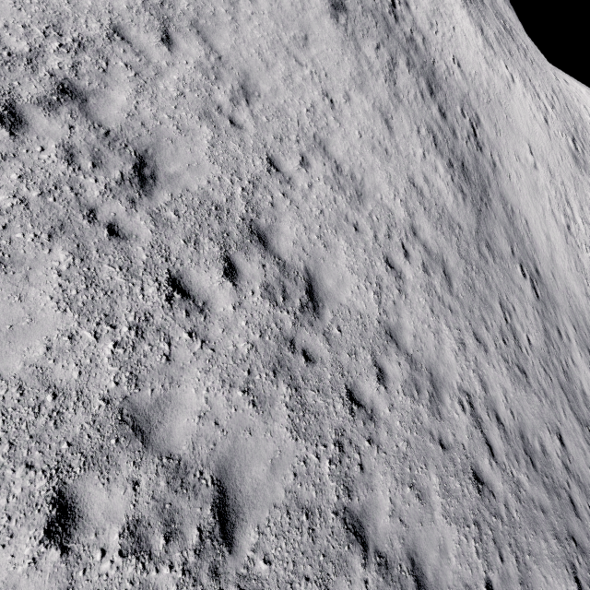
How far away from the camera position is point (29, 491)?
132 inches

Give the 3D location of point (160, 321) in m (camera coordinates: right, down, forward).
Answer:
(-2.16, 0.42, 4.74)

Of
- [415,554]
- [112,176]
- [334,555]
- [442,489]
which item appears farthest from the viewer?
[442,489]

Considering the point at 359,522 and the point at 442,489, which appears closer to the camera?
the point at 359,522

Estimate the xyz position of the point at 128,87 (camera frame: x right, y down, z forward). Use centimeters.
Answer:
(-338, -422, 598)

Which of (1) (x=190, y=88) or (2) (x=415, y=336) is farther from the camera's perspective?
(2) (x=415, y=336)

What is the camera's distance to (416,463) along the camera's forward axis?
6371 mm

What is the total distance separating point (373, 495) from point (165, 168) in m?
7.47

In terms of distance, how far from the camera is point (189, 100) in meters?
6.66

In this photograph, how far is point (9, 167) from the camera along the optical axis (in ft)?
14.5

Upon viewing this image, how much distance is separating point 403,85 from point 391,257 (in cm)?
914

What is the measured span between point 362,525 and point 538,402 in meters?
8.78

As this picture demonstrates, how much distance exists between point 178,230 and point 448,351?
7.79 meters

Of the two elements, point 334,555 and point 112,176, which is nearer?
point 334,555

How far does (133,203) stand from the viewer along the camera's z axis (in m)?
5.22

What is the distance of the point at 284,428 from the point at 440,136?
14.0 m

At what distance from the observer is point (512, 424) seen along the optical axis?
29.1 feet

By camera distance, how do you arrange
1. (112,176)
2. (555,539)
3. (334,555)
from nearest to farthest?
(334,555) < (112,176) < (555,539)

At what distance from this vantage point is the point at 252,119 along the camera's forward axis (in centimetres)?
752

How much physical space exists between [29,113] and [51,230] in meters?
2.19

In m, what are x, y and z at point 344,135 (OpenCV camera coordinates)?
(1.57, -5.10, 9.41)

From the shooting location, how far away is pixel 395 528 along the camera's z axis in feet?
18.1

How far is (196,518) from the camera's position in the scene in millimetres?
4039
